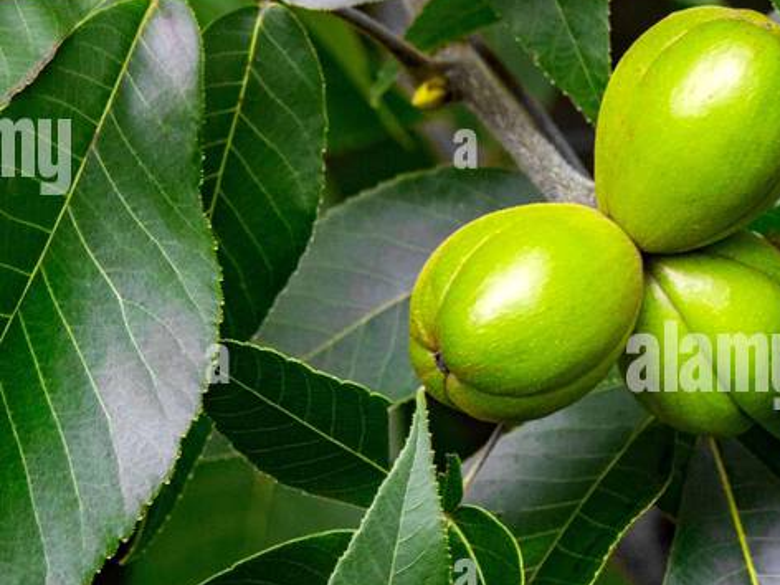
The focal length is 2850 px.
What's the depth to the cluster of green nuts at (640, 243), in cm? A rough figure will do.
Around 40 cm
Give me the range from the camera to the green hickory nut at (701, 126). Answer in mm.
Around 386 mm
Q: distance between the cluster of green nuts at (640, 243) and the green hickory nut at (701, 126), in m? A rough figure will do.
Around 0.02 m
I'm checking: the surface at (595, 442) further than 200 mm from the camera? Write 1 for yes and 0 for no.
1
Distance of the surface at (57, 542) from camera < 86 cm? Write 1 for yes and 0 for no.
1
